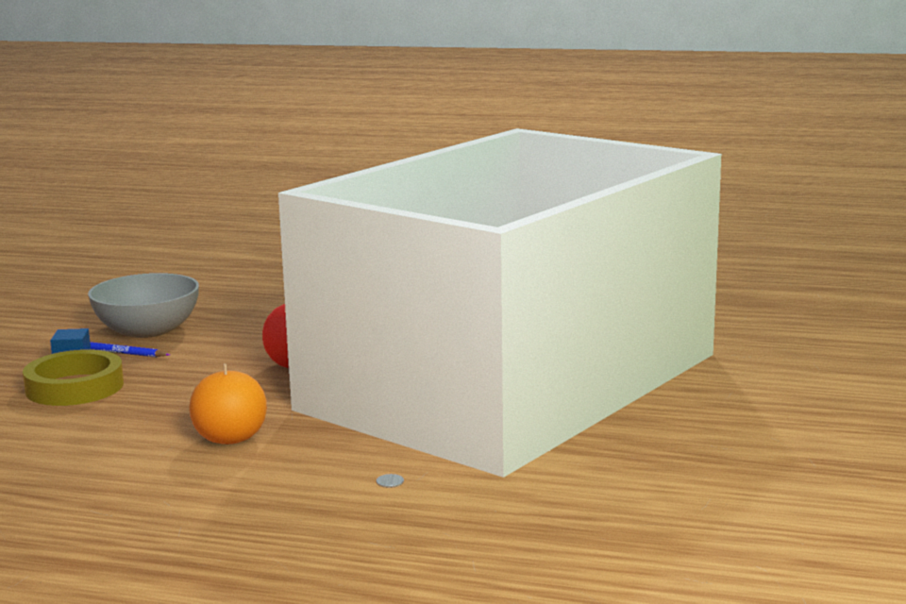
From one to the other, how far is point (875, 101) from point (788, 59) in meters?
0.659

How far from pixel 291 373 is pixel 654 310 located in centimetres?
36.4

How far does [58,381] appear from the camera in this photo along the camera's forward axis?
1.359 m

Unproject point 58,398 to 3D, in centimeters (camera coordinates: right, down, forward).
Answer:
(-39.5, 9.7, 135.9)

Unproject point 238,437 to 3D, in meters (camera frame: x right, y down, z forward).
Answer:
(-0.197, 0.124, 1.241)

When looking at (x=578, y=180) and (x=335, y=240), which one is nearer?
(x=335, y=240)

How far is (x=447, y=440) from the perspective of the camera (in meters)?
1.213

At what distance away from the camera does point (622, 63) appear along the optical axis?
3.565 metres

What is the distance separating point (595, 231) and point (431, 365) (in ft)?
0.631

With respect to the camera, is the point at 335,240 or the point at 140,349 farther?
the point at 140,349

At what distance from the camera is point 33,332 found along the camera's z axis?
5.182ft

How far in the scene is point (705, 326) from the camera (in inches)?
56.58

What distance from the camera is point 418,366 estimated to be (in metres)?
1.213

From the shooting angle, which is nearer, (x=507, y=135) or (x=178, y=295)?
(x=507, y=135)

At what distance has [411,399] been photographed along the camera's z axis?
4.034ft

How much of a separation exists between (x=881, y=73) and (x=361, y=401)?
2.433 metres

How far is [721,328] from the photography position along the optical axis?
5.062 feet
